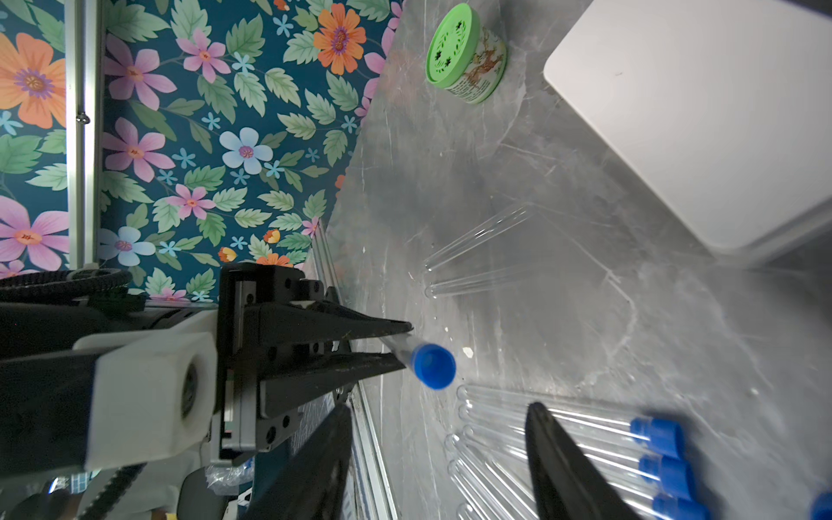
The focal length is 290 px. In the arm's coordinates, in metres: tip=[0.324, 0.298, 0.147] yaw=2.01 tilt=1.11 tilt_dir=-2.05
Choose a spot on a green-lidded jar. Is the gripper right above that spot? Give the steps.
Green-lidded jar: pixel (466, 56)
Spot straight below the gripper: (605, 393)
Error right in the image ≈ -0.049 m
Error up in the image ≈ 0.254 m
Image right, in the arm's axes = (cos(yaw), sin(yaw)) = (cos(2.01), sin(2.01)) = (-0.425, 0.905)
Image up, in the arm's axes = (-sin(yaw), cos(yaw)) = (-0.905, -0.425)
Move = error right · image right + error up · image up = -0.049 · (-0.425, 0.905) + 0.254 · (-0.905, -0.425) = (-0.209, -0.152) m
New position = tip + move = (0.324, 0.298) + (-0.209, -0.152) = (0.115, 0.146) m
Length of the move = √((-0.209)² + (-0.152)²) = 0.258 m
Lined up (within 0.02 m)? 0.258 ≥ 0.02, so no
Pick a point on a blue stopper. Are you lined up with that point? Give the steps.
Blue stopper: pixel (440, 358)
Spot straight below the gripper: (605, 393)
Error right in the image ≈ -0.047 m
Error up in the image ≈ 0.018 m
Image right, in the arm's axes = (cos(yaw), sin(yaw)) = (cos(2.01), sin(2.01)) = (-0.425, 0.905)
Image up, in the arm's axes = (-sin(yaw), cos(yaw)) = (-0.905, -0.425)
Move = error right · image right + error up · image up = -0.047 · (-0.425, 0.905) + 0.018 · (-0.905, -0.425) = (0.004, -0.050) m
New position = tip + move = (0.324, 0.298) + (0.004, -0.050) = (0.328, 0.248) m
Length of the move = √(0.004² + (-0.050)²) = 0.050 m
Lined up (within 0.02 m)? 0.050 ≥ 0.02, so no
